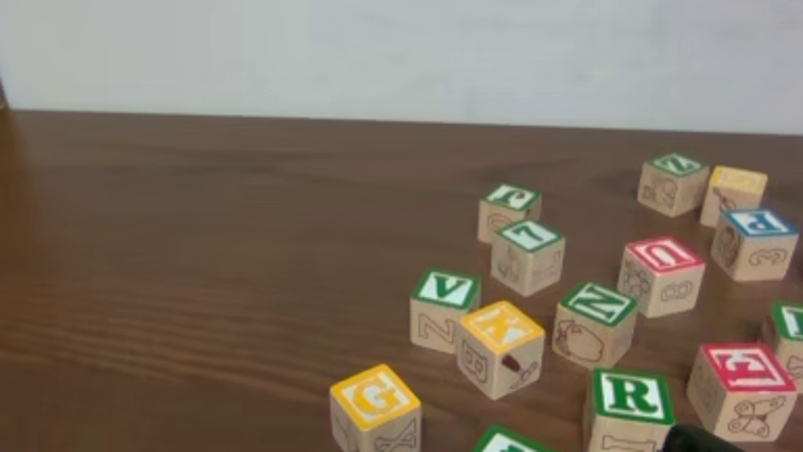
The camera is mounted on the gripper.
### More than 8.2 cm wide: is that true of the yellow-faced cube @ (502, 337)?
[A] Yes
[B] No
B

### What distance separates the small green-lettered wooden cube @ (628, 404) from the yellow-faced cube @ (502, 337)?
[A] 6.1 cm
[B] 8.7 cm
A

